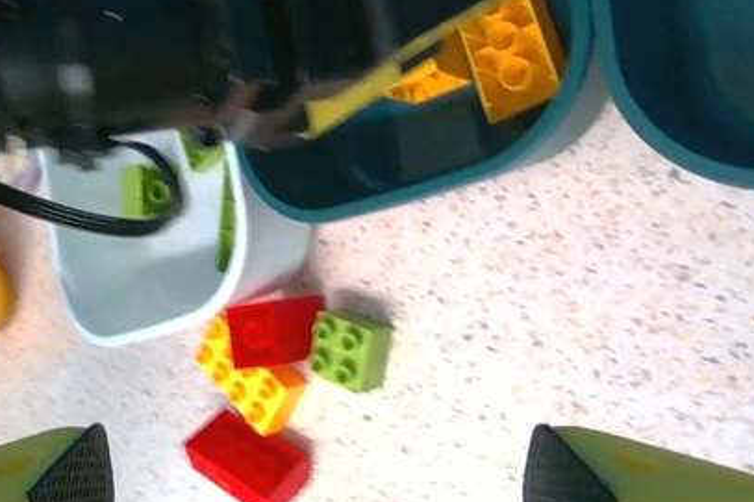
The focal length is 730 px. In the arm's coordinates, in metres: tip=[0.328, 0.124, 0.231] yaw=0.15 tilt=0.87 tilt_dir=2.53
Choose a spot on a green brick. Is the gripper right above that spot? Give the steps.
Green brick: at (351, 343)
Going straight down, the gripper lands at: (718, 332)
Offset right in the image ≈ -0.151 m
Offset up in the image ≈ -0.011 m
Image right, in the arm's axes = (cos(yaw), sin(yaw)) = (cos(0.15), sin(0.15)) = (0.989, 0.149)
Image up, in the arm's axes = (-sin(yaw), cos(yaw)) = (-0.149, 0.989)
Move = offset right · image right + offset up · image up = -0.151 · (0.989, 0.149) + (-0.011) · (-0.149, 0.989) = (-0.148, -0.033) m
Goal = tip + move = (0.328, 0.124) + (-0.148, -0.033) = (0.180, 0.091) m
Length of the move = √((-0.148)² + (-0.033)²) = 0.152 m
Lined up (within 0.02 m)? 0.152 ≥ 0.02, so no
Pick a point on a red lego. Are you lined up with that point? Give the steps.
Red lego: at (260, 471)
Going straight down, the gripper lands at: (718, 332)
Offset right in the image ≈ -0.206 m
Offset up in the image ≈ -0.077 m
Image right, in the arm's axes = (cos(yaw), sin(yaw)) = (cos(0.15), sin(0.15)) = (0.989, 0.149)
Image up, in the arm's axes = (-sin(yaw), cos(yaw)) = (-0.149, 0.989)
Move = offset right · image right + offset up · image up = -0.206 · (0.989, 0.149) + (-0.077) · (-0.149, 0.989) = (-0.192, -0.107) m
Goal = tip + move = (0.328, 0.124) + (-0.192, -0.107) = (0.136, 0.017) m
Length of the move = √((-0.192)² + (-0.107)²) = 0.220 m
Lined up (within 0.02 m)? 0.220 ≥ 0.02, so no
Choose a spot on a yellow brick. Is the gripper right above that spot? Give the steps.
Yellow brick: at (263, 393)
Going straight down, the gripper lands at: (718, 332)
Offset right in the image ≈ -0.207 m
Offset up in the image ≈ -0.039 m
Image right, in the arm's axes = (cos(yaw), sin(yaw)) = (cos(0.15), sin(0.15)) = (0.989, 0.149)
Image up, in the arm's axes = (-sin(yaw), cos(yaw)) = (-0.149, 0.989)
Move = offset right · image right + offset up · image up = -0.207 · (0.989, 0.149) + (-0.039) · (-0.149, 0.989) = (-0.199, -0.069) m
Goal = tip + move = (0.328, 0.124) + (-0.199, -0.069) = (0.129, 0.055) m
Length of the move = √((-0.199)² + (-0.069)²) = 0.211 m
Lined up (within 0.02 m)? 0.211 ≥ 0.02, so no
